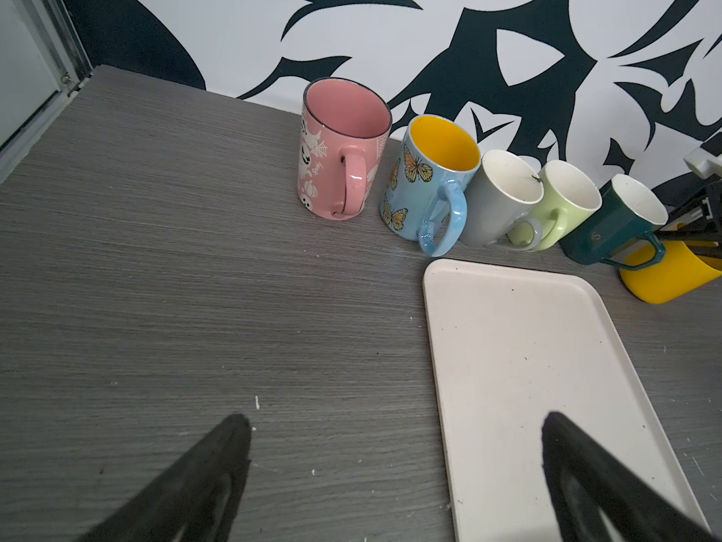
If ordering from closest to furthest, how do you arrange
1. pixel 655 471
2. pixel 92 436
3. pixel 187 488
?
pixel 187 488 < pixel 92 436 < pixel 655 471

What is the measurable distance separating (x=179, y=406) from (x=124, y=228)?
0.17 m

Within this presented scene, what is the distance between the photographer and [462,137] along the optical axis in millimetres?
325

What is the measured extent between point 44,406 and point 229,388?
110mm

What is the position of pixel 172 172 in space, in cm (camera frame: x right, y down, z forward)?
(-20.3, -10.1, 34.8)

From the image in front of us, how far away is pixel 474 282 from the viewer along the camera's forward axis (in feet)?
1.21

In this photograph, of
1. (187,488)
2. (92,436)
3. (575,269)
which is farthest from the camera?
(575,269)

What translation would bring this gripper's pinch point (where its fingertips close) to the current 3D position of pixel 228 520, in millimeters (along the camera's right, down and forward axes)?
(-47, 18, -4)

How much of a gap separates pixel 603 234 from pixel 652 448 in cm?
24.3

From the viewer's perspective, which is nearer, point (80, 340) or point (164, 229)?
point (80, 340)

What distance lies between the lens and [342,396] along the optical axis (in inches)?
10.65

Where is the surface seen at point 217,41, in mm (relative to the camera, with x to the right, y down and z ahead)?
(-186, -282, 408)

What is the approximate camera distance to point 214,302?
0.29 m

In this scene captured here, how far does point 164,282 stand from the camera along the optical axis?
287 mm

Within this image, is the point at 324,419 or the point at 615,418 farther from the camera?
the point at 615,418

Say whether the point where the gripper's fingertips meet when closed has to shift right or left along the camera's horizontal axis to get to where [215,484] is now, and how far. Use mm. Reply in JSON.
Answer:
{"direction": "left", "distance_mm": 48}

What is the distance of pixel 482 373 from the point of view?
1.012 feet

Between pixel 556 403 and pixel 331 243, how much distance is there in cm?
29.5

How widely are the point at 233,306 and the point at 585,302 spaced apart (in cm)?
44.4

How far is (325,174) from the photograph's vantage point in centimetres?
30.4

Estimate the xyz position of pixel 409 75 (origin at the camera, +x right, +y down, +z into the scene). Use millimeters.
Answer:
(74, -274, 441)

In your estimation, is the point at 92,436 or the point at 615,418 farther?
the point at 615,418

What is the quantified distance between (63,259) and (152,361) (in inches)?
4.56

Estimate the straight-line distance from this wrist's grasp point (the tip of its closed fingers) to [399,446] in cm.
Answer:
19.0

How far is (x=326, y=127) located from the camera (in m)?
0.27

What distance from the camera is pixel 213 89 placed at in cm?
45.4

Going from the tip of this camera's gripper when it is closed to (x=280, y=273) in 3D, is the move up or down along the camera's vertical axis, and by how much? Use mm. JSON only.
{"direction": "up", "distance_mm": 45}
